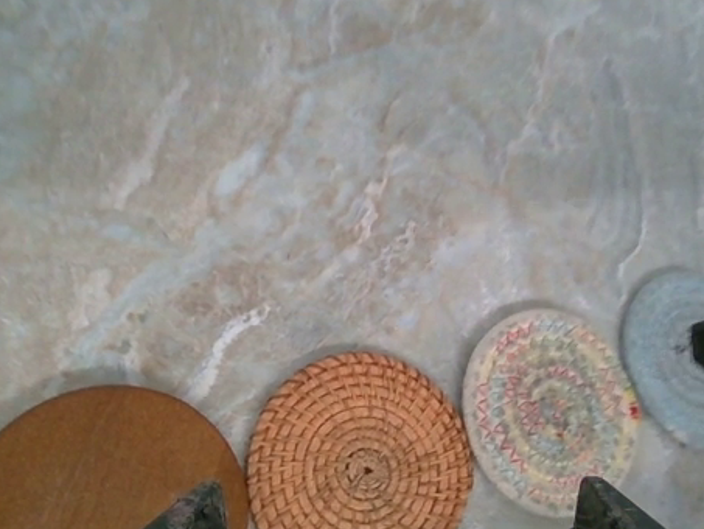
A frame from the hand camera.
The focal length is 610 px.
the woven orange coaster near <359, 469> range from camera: 0.274 m
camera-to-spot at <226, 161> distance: 0.310 m
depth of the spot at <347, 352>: 0.288 m
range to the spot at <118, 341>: 0.271 m
